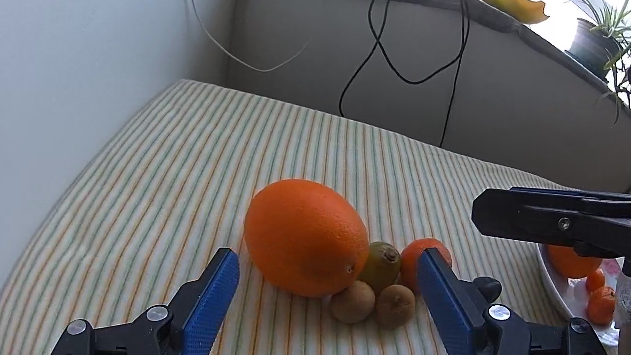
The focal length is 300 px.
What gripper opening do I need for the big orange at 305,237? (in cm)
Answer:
6.8 cm
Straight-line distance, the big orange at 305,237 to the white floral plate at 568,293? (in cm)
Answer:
27.0 cm
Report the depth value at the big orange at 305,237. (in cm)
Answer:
14.1 cm
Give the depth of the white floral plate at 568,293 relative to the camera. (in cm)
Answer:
21.0 cm
